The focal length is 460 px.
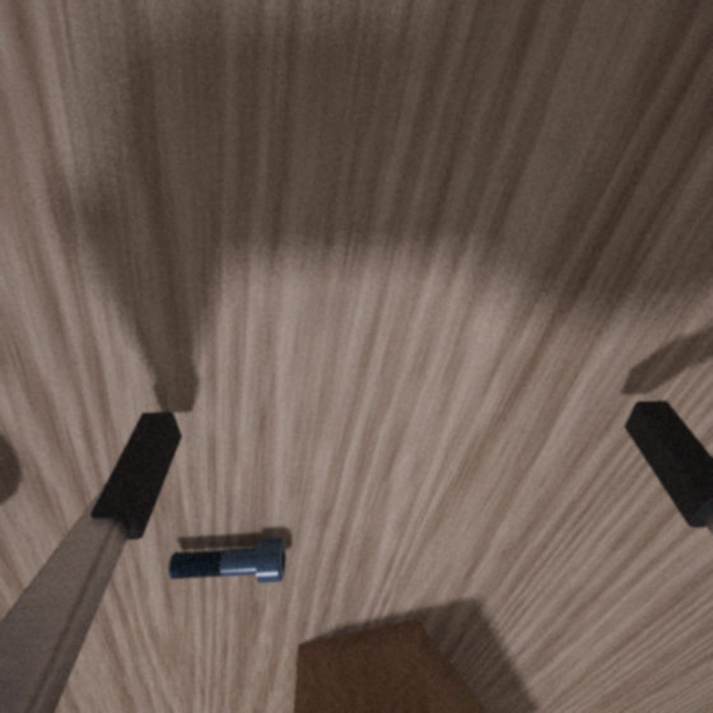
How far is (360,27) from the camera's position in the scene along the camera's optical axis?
6.8cm

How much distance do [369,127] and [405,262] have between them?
0.083 ft

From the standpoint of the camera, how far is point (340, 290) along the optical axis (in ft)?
0.308

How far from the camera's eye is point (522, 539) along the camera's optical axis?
5.92 inches

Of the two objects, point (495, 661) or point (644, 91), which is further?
point (495, 661)

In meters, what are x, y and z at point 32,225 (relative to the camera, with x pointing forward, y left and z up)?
(0.084, 0.059, 0.024)

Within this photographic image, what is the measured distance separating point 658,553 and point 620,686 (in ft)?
0.427

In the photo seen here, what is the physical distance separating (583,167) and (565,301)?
0.027 metres

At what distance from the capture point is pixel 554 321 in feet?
0.328

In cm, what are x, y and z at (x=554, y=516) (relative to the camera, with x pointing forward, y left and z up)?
(14.3, -6.2, -5.0)

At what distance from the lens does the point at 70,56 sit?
69mm

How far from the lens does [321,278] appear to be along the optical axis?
9.2 centimetres

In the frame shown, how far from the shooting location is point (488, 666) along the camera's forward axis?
0.700ft

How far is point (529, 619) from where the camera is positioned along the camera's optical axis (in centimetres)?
18.5

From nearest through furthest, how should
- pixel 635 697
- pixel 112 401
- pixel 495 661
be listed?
pixel 112 401 → pixel 495 661 → pixel 635 697

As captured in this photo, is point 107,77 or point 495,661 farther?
point 495,661

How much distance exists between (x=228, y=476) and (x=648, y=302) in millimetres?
112
